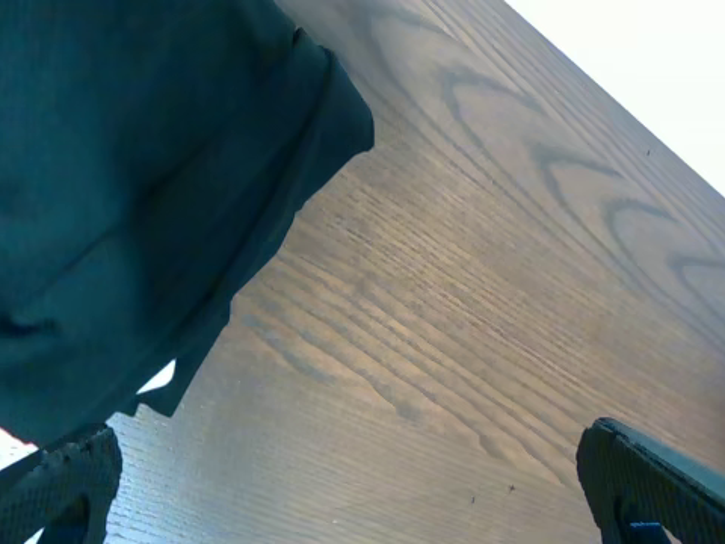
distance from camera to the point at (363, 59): 36.0 centimeters
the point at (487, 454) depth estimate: 39.1 centimeters
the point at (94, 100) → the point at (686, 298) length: 54.7 centimeters
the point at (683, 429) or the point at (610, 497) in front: the point at (610, 497)
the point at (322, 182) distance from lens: 25.8 centimeters
